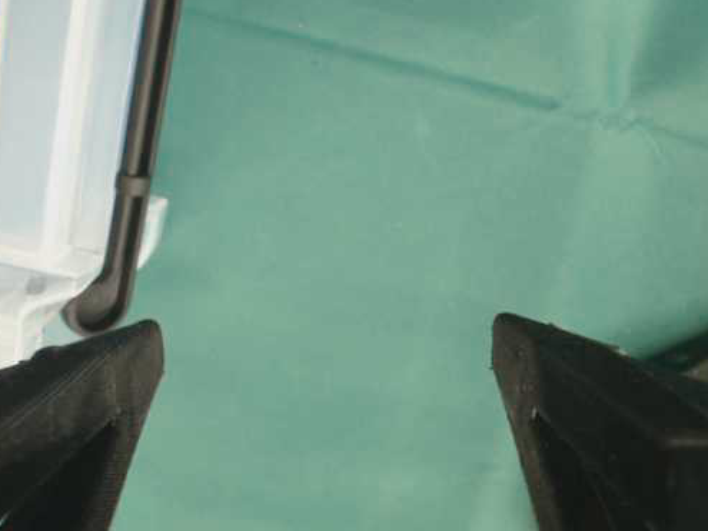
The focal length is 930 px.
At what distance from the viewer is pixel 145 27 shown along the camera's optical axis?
250mm

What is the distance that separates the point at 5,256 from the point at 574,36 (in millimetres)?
228

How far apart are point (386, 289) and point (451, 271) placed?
2.7 centimetres

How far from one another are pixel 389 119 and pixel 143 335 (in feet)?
0.734

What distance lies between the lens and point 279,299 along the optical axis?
0.382 m

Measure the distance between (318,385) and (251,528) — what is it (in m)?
0.078

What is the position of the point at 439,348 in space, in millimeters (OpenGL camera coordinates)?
(35, -34, -385)

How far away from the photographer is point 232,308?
384 millimetres

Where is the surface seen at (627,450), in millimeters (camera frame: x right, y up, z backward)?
(30, -21, -104)

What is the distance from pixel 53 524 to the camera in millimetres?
121

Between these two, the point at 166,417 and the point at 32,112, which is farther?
the point at 166,417

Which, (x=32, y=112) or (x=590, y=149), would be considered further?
(x=590, y=149)

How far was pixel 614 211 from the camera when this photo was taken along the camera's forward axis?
0.364m

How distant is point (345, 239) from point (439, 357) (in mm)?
63

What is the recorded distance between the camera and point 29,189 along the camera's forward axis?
0.197 meters

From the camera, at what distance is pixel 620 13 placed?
0.343 m

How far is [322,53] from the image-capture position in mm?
352

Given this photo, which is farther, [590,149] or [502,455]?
[502,455]

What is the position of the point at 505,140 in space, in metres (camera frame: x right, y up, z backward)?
(0.058, 0.047, -0.359)

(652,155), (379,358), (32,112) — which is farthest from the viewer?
(379,358)

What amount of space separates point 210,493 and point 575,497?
30.7 centimetres

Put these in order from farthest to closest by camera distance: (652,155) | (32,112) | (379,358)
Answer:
(379,358), (652,155), (32,112)

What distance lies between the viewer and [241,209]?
0.371 m
